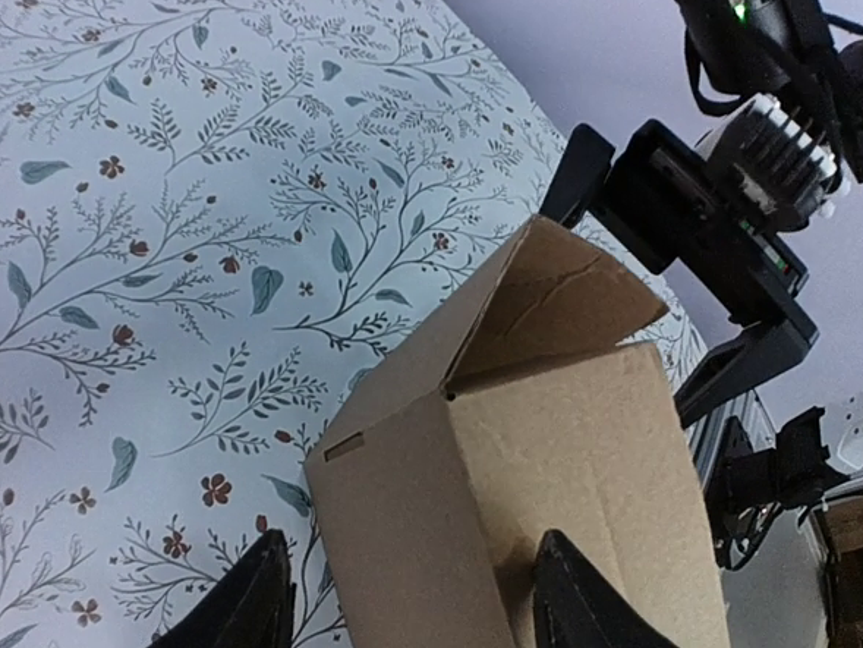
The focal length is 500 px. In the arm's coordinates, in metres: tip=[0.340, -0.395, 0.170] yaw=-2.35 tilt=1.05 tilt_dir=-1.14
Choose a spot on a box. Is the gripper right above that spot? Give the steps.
Box: at (506, 425)
Going straight down, the gripper lands at: (234, 546)
Offset right in the picture: about 0.016 m
Offset up in the picture: about 0.029 m
Picture right, in the arm's axes = (cos(yaw), sin(yaw)) = (cos(-2.35), sin(-2.35)) = (-0.703, -0.711)
Picture up, in the arm's axes = (-sin(yaw), cos(yaw)) = (0.711, -0.703)
Move = offset right * picture right + offset up * picture up = 0.016 * (-0.703, -0.711) + 0.029 * (0.711, -0.703) = (0.009, -0.032) m
New position = tip + move = (0.340, -0.395) + (0.009, -0.032) = (0.349, -0.427) m
Distance to move = sqrt(0.009^2 + (-0.032)^2) = 0.033 m
Lined up (within 0.02 m)? 0.033 >= 0.02, so no
